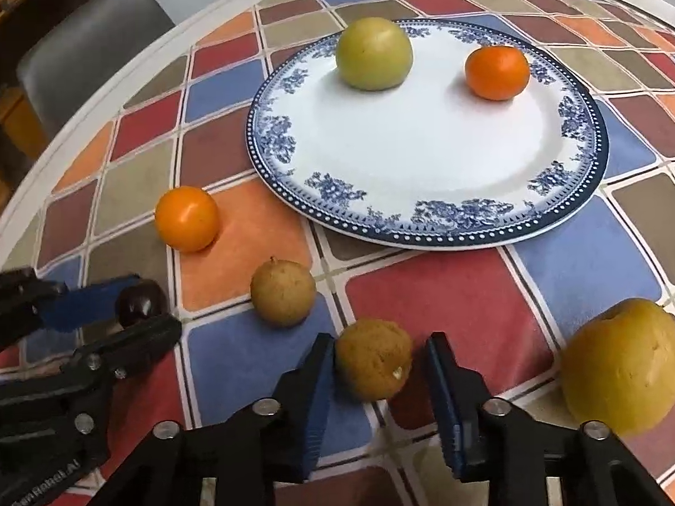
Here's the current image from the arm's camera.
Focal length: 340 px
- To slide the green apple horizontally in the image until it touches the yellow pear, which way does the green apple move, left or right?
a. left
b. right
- b.
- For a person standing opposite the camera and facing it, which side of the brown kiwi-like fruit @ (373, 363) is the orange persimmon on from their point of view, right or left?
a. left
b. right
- b.
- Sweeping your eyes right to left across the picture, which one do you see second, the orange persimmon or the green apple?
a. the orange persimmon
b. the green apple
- a.
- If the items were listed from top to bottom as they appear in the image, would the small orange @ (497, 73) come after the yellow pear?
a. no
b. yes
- a.
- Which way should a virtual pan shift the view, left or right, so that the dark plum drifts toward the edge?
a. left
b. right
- b.
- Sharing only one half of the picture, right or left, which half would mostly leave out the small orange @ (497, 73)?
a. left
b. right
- a.
